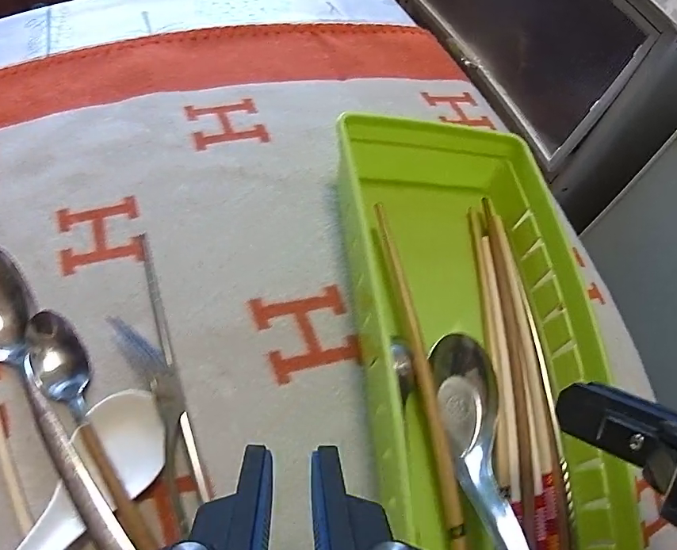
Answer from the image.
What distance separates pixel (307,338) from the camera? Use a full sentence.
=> The photo places pixel (307,338) at a depth of 9.2 in.
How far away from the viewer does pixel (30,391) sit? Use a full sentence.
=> Pixel (30,391) appears at a camera distance of 7.2 in.
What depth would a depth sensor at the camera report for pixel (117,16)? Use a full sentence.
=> In camera coordinates, pixel (117,16) has a depth of 13.9 in.
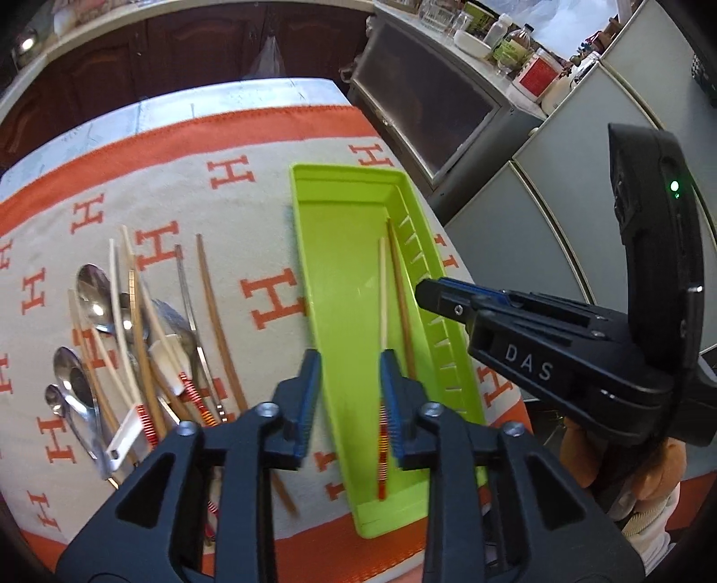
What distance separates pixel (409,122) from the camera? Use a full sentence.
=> The photo places pixel (409,122) at a depth of 27.5 in.
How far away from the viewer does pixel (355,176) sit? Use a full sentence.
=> Pixel (355,176) appears at a camera distance of 10.0 in.
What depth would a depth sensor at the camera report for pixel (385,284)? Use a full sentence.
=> In camera coordinates, pixel (385,284) has a depth of 10.0 in.
